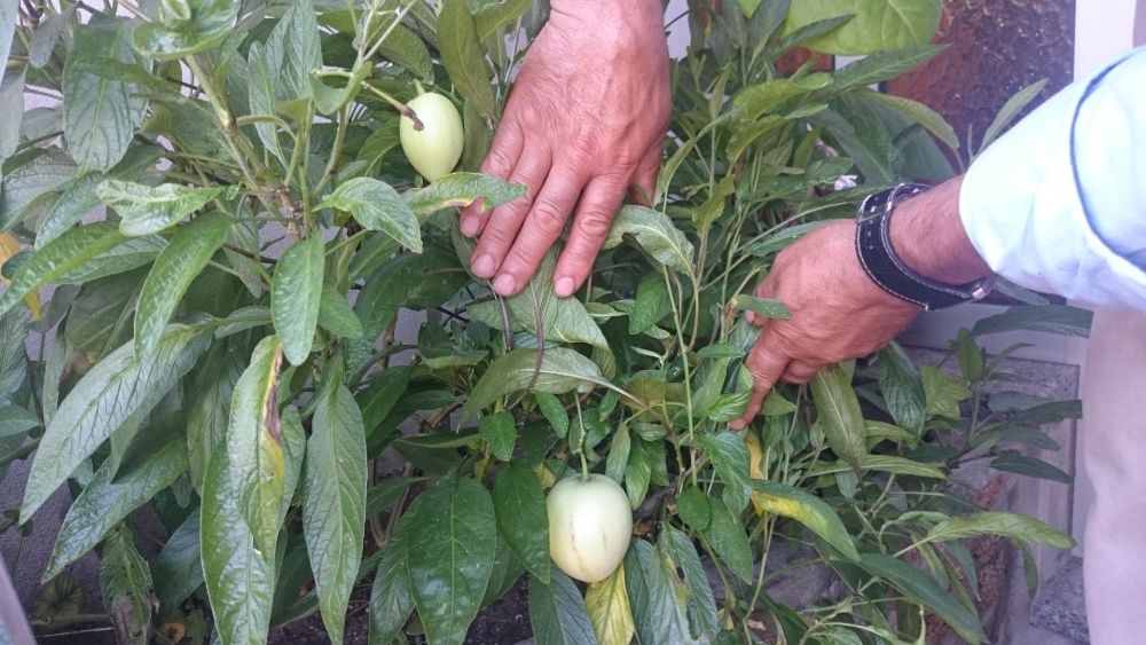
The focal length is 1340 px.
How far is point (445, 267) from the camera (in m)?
0.944
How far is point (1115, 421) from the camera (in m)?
0.913
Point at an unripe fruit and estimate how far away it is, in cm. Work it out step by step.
Position in the image: (588, 526)
Endpoints: (589, 476), (590, 581)
Span in pixels = √((590 − 589)² + (581 − 476)²) = 105 px
True span ≈ 6.9 cm
Distance from the camera = focal length × true span ÷ span in pixels = 1340 × 6.9 ÷ 105 = 88.1 cm
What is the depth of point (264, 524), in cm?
69.9
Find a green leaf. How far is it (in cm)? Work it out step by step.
Position in the image: (258, 443)
Endpoints: (258, 345), (267, 556)
Span in pixels = √((267 − 258)² + (556 − 345)²) = 211 px
True span ≈ 11.0 cm
Distance from the camera = focal length × true span ÷ span in pixels = 1340 × 11.0 ÷ 211 = 69.9 cm
